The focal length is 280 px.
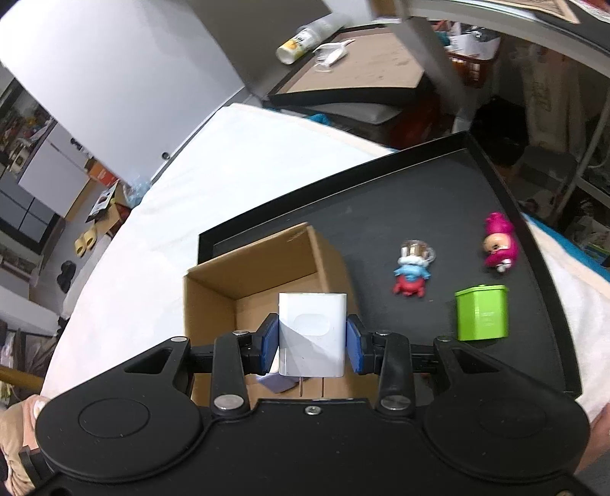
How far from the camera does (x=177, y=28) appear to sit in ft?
3.179

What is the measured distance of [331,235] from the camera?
34.6 cm

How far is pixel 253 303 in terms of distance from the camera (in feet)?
1.098

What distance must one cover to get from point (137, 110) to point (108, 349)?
122.8 centimetres

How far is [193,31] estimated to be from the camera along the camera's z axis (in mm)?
1038

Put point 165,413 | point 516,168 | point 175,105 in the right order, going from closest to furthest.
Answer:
point 165,413
point 516,168
point 175,105

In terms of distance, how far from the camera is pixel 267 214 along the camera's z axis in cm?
37.9

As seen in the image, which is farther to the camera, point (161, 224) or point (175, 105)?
point (175, 105)

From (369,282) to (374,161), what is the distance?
14.6 centimetres

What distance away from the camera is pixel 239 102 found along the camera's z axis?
1467 millimetres

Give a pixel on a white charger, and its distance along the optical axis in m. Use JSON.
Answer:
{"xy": [312, 336], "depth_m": 0.125}

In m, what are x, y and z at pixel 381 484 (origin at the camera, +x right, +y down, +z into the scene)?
(0.011, 0.038, 0.034)

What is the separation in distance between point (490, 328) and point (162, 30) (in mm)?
1633

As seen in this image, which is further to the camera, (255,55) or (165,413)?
(255,55)

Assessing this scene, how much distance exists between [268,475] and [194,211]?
49.8cm

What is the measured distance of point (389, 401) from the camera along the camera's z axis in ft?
0.185

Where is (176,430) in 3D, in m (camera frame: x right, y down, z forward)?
(-0.027, 0.035, 0.044)

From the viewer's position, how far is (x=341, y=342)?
0.408 feet
